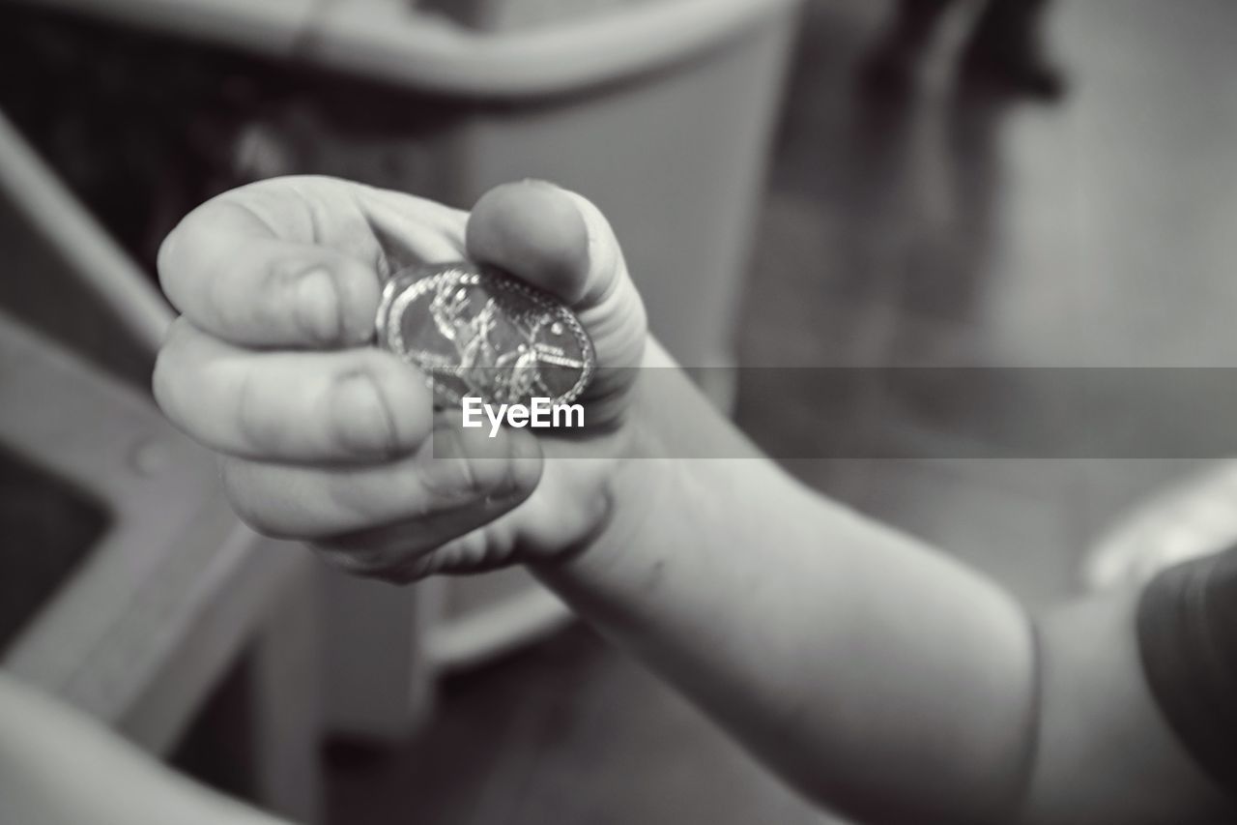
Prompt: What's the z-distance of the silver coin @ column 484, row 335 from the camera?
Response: 23 centimetres

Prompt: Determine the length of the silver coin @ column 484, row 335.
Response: 3 centimetres

